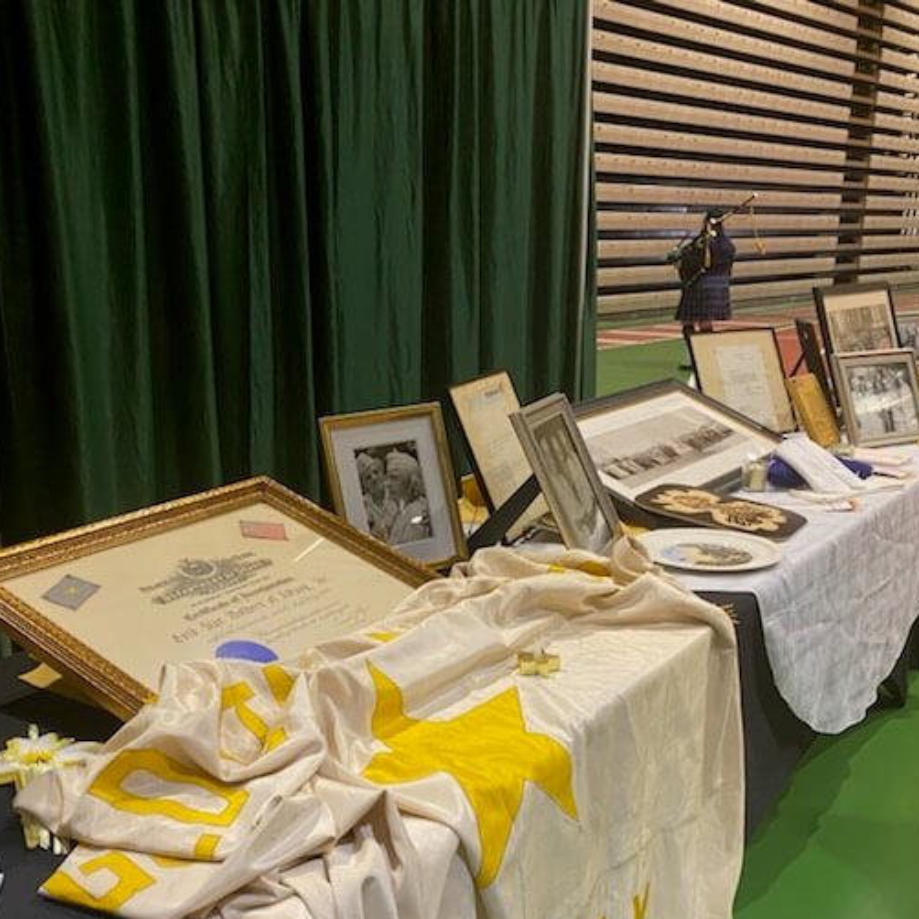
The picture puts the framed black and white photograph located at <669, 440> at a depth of 2.64 m.
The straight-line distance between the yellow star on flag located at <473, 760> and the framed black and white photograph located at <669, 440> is 1.30 m.
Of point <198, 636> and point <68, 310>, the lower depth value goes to point <198, 636>.
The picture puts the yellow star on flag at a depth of 1.48 m.
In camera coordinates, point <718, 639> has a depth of 1.87 m.
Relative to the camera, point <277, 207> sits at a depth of 2.80 m.
